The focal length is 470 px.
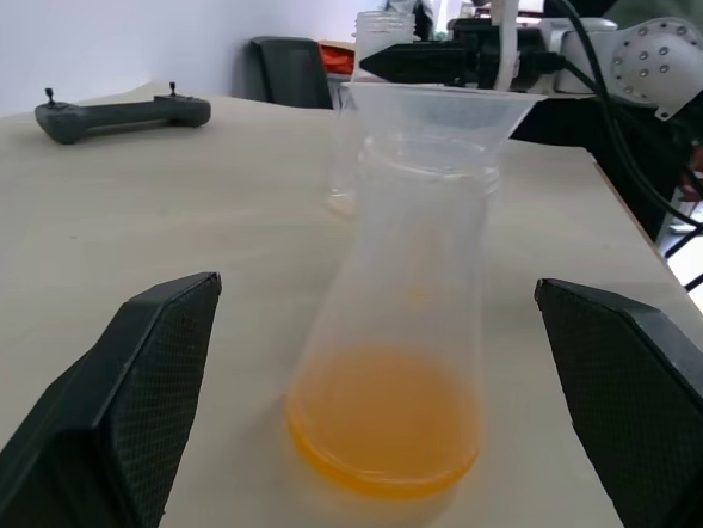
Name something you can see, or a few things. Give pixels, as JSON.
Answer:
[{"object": "clear funnel", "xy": [439, 106]}]

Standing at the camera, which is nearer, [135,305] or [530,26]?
[135,305]

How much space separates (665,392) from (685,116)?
13.75 inches

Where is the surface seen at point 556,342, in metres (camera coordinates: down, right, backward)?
(0.016, 0.041, -0.095)

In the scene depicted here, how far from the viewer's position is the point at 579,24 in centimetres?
33.0

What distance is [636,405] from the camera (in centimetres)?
6.8

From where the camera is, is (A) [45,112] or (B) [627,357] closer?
(B) [627,357]

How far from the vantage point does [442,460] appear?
199 millimetres

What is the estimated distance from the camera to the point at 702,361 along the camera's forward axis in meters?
0.06

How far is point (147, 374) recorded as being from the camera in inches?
2.55

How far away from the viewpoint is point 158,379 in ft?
0.22

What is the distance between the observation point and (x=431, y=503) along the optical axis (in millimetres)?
182

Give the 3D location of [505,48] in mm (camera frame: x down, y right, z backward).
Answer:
(-150, 106, -325)

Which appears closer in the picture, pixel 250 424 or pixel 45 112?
pixel 250 424

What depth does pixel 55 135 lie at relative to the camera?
0.54 m

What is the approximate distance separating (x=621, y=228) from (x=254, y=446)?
0.43m
